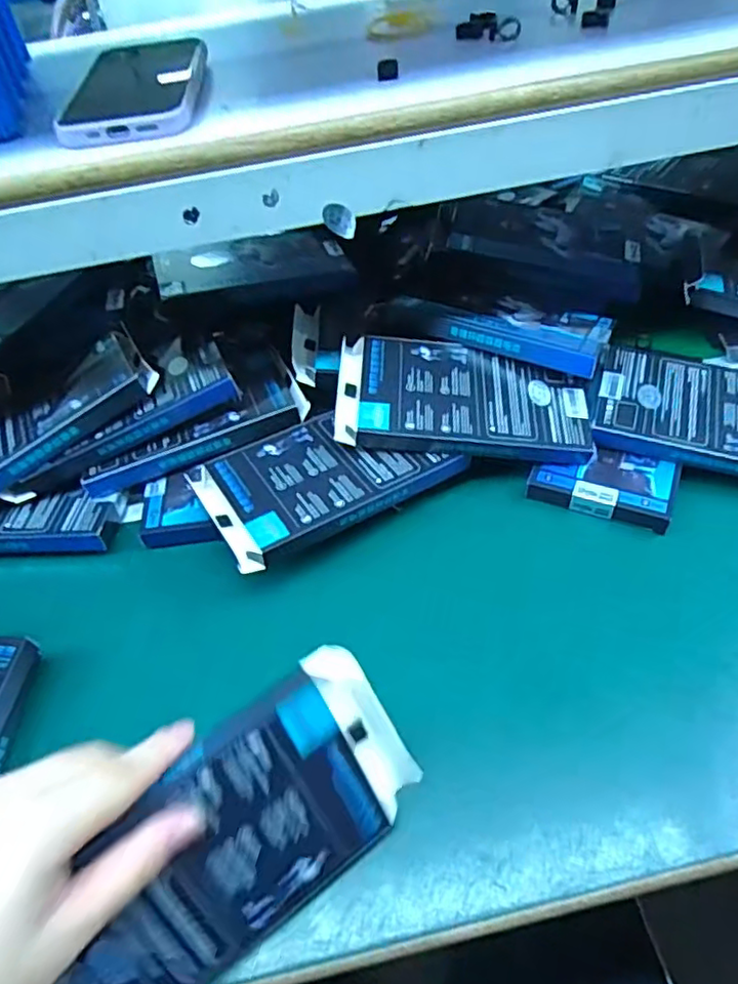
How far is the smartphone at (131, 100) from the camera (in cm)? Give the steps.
Opposite edges: (55, 119), (199, 102)
Physical span across the line of sight ≈ 9.2 cm
Apparent span = √((199 - 55)² + (119 - 102)²) = 145 px
Focal length ≈ 630 px
Distance from the camera = focal length · physical span / apparent span = 630 · 9.2 / 145 = 40.0 cm
